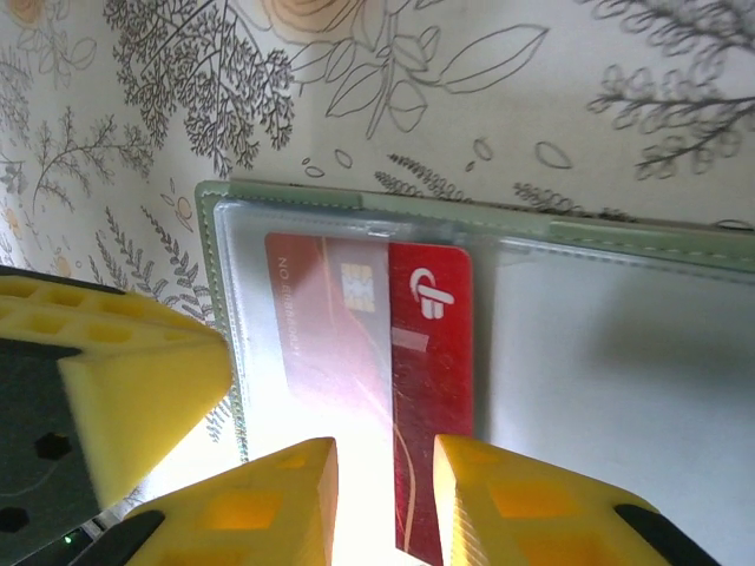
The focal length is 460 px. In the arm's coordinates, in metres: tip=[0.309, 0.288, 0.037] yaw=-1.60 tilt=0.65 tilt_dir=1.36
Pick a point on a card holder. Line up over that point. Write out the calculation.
Card holder: at (615, 329)
Going straight down, the gripper lands at: (422, 424)
Offset right in the picture: about 0.035 m
Offset up in the picture: about 0.031 m
Picture right, in the arm's axes = (cos(yaw), sin(yaw)) = (cos(-1.60), sin(-1.60)) = (-0.029, -1.000)
Picture up, in the arm's axes = (-sin(yaw), cos(yaw)) = (1.000, -0.029)
Move = offset right * picture right + offset up * picture up = 0.035 * (-0.029, -1.000) + 0.031 * (1.000, -0.029) = (0.030, -0.036) m
Goal = tip + move = (0.309, 0.288) + (0.030, -0.036) = (0.339, 0.252) m
Length of the move = sqrt(0.030^2 + (-0.036)^2) = 0.047 m
Already lined up (within 0.02 m)? 0.047 >= 0.02, so no
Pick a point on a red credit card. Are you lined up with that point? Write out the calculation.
Red credit card: at (431, 276)
Going straight down, the gripper lands at: (422, 424)
Offset right in the picture: about 0.002 m
Offset up in the picture: about 0.036 m
Picture right, in the arm's axes = (cos(yaw), sin(yaw)) = (cos(-1.60), sin(-1.60)) = (-0.029, -1.000)
Picture up, in the arm's axes = (-sin(yaw), cos(yaw)) = (1.000, -0.029)
Move = offset right * picture right + offset up * picture up = 0.002 * (-0.029, -1.000) + 0.036 * (1.000, -0.029) = (0.036, -0.003) m
Goal = tip + move = (0.309, 0.288) + (0.036, -0.003) = (0.345, 0.285) m
Length of the move = sqrt(0.036^2 + (-0.003)^2) = 0.036 m
Lined up (within 0.02 m)? 0.036 >= 0.02, so no
